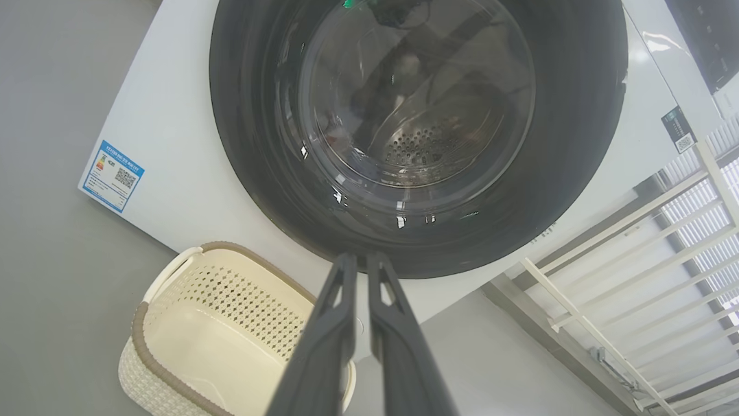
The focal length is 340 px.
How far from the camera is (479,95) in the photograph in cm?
40.7

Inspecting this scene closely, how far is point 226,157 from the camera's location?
0.457 metres

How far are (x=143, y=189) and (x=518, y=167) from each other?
0.536 m

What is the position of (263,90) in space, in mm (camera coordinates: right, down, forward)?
(-126, -140, 393)

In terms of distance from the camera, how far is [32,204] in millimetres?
452

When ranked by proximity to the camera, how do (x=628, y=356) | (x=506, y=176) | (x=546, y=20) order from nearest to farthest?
(x=546, y=20), (x=506, y=176), (x=628, y=356)

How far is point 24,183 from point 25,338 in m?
0.234

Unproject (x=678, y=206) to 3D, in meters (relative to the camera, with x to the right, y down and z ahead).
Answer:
(1.284, -0.006, 1.337)

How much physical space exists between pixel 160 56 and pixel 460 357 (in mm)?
1054

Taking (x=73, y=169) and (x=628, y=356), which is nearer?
(x=73, y=169)

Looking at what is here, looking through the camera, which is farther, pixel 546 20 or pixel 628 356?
pixel 628 356

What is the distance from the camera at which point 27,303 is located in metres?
0.382

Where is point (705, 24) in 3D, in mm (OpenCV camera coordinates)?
(381, -209, 350)

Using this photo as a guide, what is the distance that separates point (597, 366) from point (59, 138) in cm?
235.1

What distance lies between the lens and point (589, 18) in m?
0.322

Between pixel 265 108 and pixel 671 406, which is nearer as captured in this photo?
pixel 265 108

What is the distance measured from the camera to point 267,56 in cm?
37.5

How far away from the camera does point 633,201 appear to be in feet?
4.425

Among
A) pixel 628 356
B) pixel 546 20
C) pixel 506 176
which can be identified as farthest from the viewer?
pixel 628 356

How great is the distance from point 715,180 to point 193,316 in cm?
181.6

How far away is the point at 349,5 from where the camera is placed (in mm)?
366

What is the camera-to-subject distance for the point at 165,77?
405 mm

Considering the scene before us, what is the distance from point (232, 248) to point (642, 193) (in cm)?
156.1
